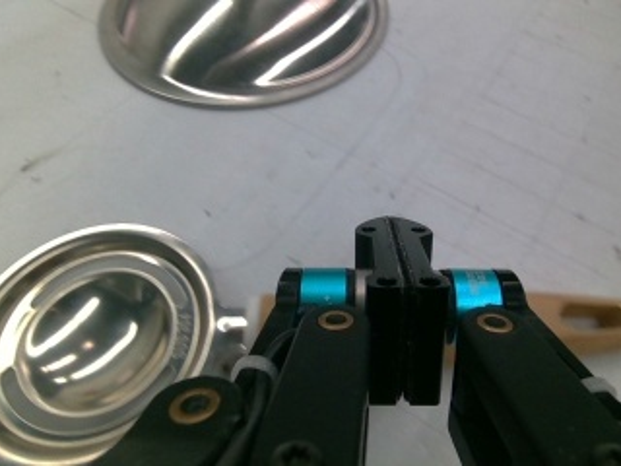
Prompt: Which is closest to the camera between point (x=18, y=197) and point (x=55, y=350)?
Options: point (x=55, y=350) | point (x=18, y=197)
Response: point (x=55, y=350)

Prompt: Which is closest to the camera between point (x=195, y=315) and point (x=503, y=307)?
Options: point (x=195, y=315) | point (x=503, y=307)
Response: point (x=503, y=307)

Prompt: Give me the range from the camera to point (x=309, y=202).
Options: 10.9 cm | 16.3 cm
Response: 16.3 cm

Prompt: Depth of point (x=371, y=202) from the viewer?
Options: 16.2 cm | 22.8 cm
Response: 16.2 cm

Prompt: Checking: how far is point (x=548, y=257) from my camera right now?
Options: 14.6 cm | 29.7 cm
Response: 14.6 cm

